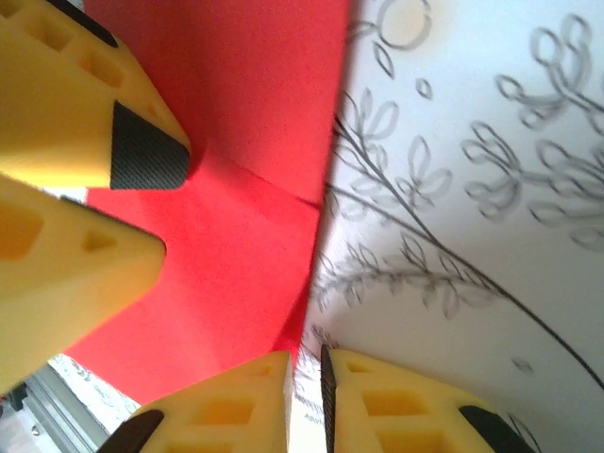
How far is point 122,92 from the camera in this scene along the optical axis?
0.09m

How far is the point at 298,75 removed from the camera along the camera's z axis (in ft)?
0.25

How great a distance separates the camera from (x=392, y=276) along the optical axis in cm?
7.8

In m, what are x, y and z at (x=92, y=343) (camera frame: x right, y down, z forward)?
(-0.104, 0.058, 0.178)

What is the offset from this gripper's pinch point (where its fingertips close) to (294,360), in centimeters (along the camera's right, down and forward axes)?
(-0.4, 0.2, 1.0)

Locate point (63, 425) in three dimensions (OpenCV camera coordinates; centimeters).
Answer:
(-19.3, 15.9, 29.1)

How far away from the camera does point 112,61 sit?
94 millimetres

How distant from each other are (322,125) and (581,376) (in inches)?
2.58

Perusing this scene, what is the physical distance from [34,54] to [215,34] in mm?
39

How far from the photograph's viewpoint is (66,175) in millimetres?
96

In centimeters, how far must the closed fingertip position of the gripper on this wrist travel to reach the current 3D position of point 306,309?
1.4

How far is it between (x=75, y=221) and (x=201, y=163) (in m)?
0.04

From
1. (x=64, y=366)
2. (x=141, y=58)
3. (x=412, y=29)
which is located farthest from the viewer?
(x=64, y=366)

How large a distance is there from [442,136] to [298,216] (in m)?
0.04

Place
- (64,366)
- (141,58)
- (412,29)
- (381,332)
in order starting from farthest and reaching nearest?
(64,366) → (141,58) → (381,332) → (412,29)

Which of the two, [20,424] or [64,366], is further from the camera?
[20,424]

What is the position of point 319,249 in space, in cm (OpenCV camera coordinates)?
(0.3, 0.6, 8.7)

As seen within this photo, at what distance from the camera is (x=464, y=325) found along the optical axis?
7.2 cm

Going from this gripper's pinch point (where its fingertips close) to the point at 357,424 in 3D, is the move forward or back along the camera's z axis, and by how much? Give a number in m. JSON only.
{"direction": "back", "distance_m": 0.034}

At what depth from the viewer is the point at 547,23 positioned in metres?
0.05

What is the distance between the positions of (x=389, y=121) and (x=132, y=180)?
7.3 cm

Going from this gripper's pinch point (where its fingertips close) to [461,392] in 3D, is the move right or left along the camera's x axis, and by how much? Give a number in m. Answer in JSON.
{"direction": "right", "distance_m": 0.028}

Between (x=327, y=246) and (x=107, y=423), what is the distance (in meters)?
0.22

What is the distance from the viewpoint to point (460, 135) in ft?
0.20

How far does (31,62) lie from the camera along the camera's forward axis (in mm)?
78

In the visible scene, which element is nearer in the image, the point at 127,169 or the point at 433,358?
the point at 433,358

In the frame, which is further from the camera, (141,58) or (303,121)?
(141,58)
